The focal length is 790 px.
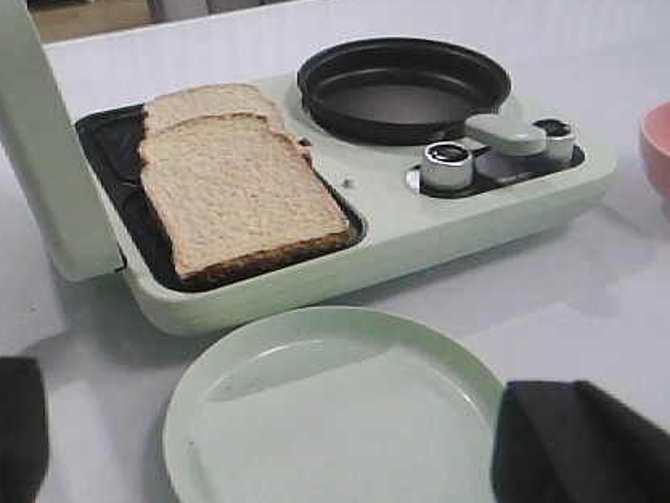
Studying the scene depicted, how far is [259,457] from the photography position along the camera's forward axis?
41.0 centimetres

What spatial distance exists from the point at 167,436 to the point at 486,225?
243mm

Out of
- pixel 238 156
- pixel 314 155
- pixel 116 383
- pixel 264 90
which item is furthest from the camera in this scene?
pixel 264 90

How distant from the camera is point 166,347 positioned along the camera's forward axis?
479 mm

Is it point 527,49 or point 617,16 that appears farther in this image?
point 617,16

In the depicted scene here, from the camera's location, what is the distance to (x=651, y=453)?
8.6 centimetres

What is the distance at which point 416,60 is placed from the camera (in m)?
0.689

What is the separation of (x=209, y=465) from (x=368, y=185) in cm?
21.7

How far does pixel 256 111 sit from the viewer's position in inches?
22.93

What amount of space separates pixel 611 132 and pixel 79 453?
1.763 feet

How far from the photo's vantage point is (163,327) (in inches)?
17.43

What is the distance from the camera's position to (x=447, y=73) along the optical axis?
67.8 cm

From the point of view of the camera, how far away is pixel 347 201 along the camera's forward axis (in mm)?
512

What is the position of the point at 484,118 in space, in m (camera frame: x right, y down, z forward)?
(0.100, -0.090, 0.538)

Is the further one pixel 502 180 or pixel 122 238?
pixel 502 180

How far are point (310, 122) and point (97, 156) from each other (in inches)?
6.39

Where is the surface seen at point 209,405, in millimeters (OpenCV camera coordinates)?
(-69, 86, 434)

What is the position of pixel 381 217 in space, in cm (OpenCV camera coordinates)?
(2.9, -2.1, 49.7)

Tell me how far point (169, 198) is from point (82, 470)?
0.163 metres

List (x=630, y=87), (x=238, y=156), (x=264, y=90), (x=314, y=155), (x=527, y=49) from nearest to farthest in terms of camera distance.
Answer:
(x=238, y=156) → (x=314, y=155) → (x=264, y=90) → (x=630, y=87) → (x=527, y=49)

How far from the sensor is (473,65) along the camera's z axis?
0.661m

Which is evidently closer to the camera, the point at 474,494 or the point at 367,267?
the point at 474,494

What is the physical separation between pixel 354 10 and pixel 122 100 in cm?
35.7
